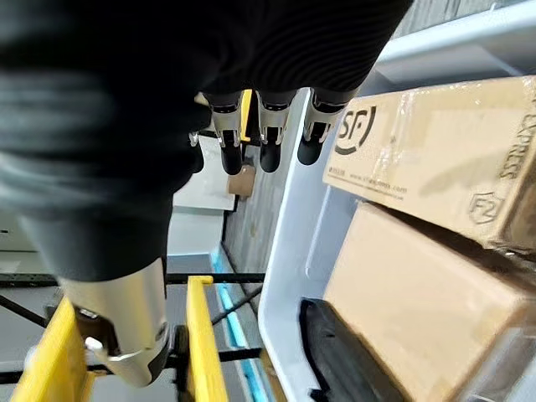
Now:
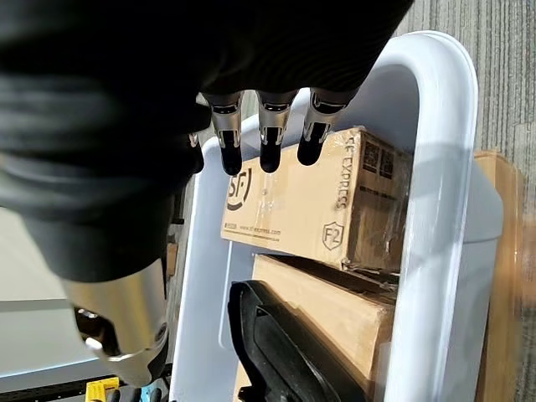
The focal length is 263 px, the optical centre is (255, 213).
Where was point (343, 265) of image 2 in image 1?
[490, 243]
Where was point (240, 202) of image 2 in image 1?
[354, 146]
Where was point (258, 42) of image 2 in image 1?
on the gripper
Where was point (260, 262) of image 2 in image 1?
[363, 211]
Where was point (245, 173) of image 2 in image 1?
[366, 112]
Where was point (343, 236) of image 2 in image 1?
[501, 211]
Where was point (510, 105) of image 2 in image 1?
out of view
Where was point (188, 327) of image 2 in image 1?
[281, 258]
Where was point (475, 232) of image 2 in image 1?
out of view
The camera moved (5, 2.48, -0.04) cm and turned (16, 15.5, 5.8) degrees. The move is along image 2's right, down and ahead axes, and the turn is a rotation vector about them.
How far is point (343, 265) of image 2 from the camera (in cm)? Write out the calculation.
In image 1: (490, 243)
Lens distortion: small
With the camera's turn undone = (490, 243) rotated by (-16, -15.5, -5.8) degrees = (398, 291)
Disparity in x = 398 - 343 = 55 px
Pixels from centre = 398 - 255 = 143 px
Depth = (focal length × move right - pixels from centre × move ahead) / disparity = (263 × 5 - 143 × (-0.04)) / 55 = (1315 - (-5.72)) / 55 = 1320.72 / 55 = 24.0 cm
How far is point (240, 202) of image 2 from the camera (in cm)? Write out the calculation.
In image 1: (354, 146)
Lens distortion: small
With the camera's turn undone = (354, 146) rotated by (-16, -15.5, -5.8) degrees = (273, 217)
Disparity in x = 273 - 240 = 33 px
Pixels from centre = 273 - 255 = 18 px
Depth = (focal length × move right - pixels from centre × move ahead) / disparity = (263 × 5 - 18 × (-0.04)) / 33 = (1315 - (-0.72)) / 33 = 1315.72 / 33 = 39.9 cm
